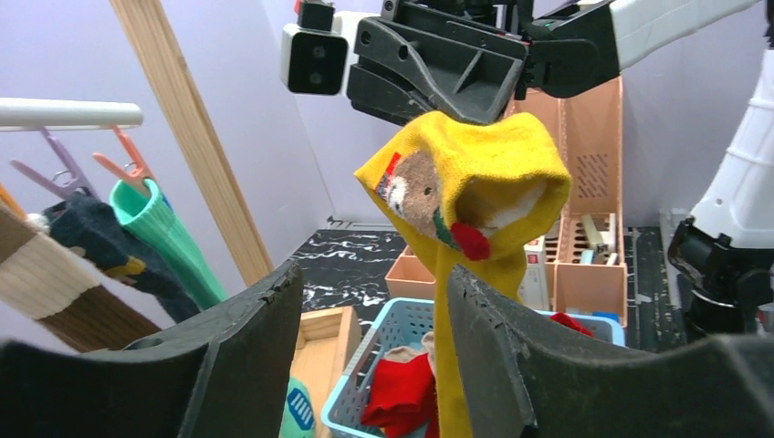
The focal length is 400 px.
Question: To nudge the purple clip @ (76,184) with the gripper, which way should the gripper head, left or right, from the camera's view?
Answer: left

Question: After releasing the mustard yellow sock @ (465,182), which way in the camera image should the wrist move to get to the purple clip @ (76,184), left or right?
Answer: left

